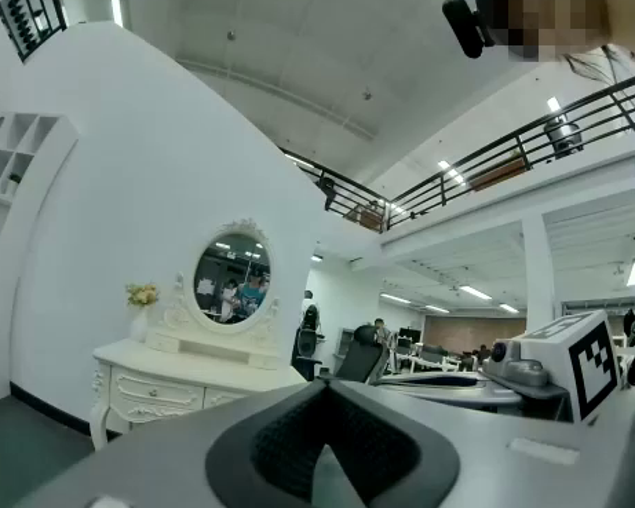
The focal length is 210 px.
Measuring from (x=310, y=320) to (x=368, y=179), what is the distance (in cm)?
374.3

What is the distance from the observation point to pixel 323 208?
1.538 meters

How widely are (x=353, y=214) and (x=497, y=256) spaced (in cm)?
266.7

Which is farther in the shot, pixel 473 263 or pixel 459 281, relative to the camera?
pixel 459 281

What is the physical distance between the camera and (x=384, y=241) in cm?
357.2

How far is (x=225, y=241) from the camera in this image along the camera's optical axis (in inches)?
47.26

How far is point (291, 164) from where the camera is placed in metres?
1.505

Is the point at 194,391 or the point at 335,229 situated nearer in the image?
the point at 194,391

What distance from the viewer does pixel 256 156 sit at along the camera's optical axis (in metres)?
1.407

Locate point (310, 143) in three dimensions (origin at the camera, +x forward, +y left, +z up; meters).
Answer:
(5.324, 0.192, 2.937)

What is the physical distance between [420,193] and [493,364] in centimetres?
376.2

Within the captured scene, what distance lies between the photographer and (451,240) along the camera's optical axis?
2.373 meters

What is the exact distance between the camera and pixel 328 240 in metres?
3.503

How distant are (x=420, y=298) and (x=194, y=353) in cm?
573.0

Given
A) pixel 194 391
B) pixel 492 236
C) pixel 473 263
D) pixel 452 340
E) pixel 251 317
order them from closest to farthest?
1. pixel 194 391
2. pixel 251 317
3. pixel 492 236
4. pixel 473 263
5. pixel 452 340

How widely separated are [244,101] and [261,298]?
5319mm

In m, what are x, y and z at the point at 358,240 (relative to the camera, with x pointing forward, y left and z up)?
(3.498, -0.697, 0.241)

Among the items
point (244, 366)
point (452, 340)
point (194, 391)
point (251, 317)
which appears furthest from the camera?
point (452, 340)

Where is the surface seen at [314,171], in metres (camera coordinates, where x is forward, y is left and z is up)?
(3.882, 0.056, 1.570)

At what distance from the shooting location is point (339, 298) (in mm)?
4340

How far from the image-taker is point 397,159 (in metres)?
4.400

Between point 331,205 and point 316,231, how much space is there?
234.9cm

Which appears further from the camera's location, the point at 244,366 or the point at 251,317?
the point at 251,317
